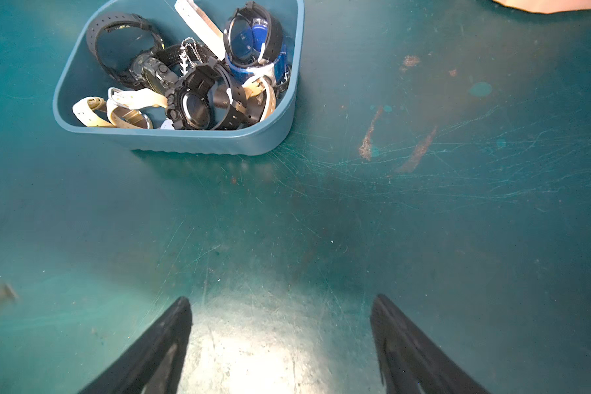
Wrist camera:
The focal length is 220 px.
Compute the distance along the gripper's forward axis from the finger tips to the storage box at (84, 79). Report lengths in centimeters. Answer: 20.2 cm
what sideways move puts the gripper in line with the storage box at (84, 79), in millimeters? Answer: left: 211 mm
